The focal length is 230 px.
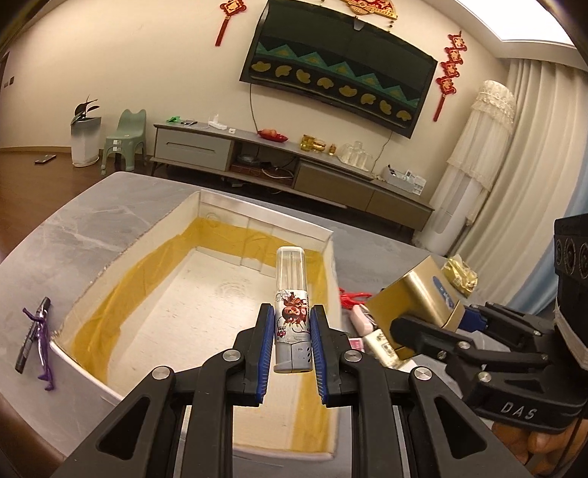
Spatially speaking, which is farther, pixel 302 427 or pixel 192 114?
pixel 192 114

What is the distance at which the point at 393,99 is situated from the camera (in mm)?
1462

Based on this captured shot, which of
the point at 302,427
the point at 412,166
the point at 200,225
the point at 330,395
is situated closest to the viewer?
the point at 330,395

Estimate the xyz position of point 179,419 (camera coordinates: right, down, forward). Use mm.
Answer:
(-37, 58, 51)

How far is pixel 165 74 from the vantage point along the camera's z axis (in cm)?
135.1

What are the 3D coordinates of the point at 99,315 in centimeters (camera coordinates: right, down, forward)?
(-20.0, 7.5, 16.6)

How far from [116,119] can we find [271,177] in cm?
164.8

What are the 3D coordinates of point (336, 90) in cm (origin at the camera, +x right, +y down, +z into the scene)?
(31.5, -111.0, 145.5)

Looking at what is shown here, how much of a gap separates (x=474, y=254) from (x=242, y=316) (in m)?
2.108

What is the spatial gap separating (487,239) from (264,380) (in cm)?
217.9

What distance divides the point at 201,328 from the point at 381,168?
197.8 cm

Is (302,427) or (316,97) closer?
(302,427)

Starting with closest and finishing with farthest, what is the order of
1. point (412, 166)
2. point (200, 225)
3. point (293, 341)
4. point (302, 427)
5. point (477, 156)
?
point (293, 341)
point (302, 427)
point (200, 225)
point (477, 156)
point (412, 166)

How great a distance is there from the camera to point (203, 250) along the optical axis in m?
0.395

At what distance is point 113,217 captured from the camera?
0.399 m

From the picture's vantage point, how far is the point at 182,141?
1.426 meters

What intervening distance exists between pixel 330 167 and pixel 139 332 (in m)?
1.541

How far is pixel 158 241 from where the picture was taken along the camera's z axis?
25.8 centimetres

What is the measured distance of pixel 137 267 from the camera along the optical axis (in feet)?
0.742

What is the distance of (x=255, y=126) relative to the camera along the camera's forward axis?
5.521 feet

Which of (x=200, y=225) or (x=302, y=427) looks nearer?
(x=302, y=427)

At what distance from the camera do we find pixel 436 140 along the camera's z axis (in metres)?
1.709

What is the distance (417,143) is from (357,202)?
0.862m
